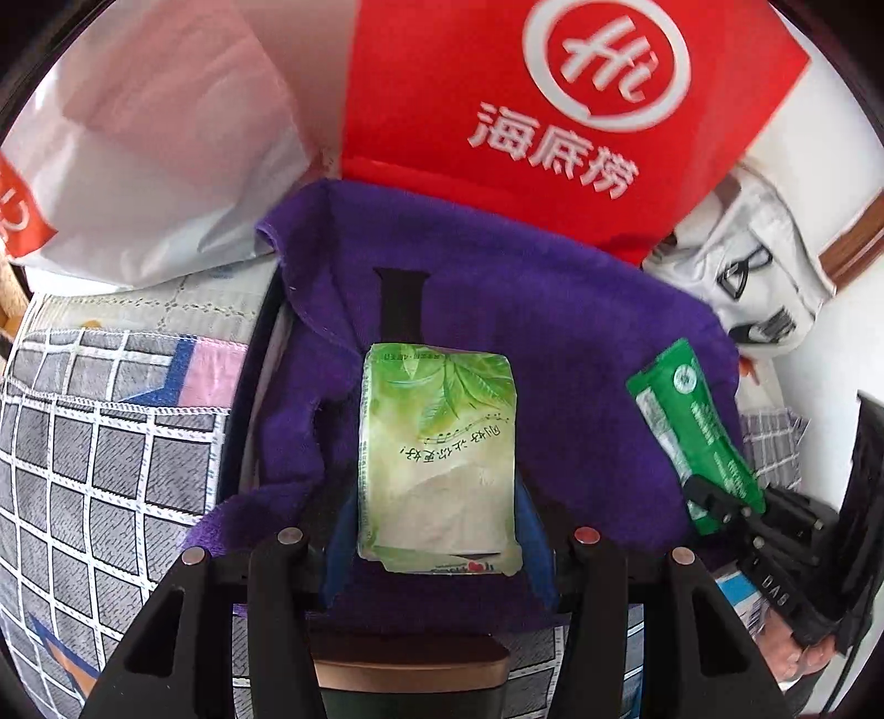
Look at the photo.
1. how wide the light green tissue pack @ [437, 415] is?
approximately 5.1 cm
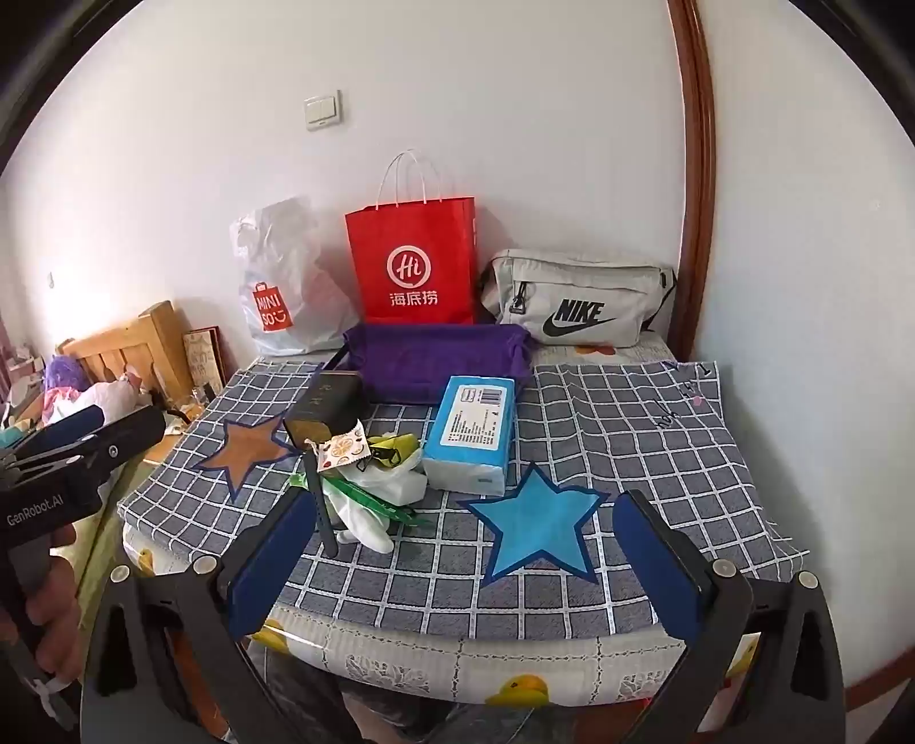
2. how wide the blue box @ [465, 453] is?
approximately 9.4 cm
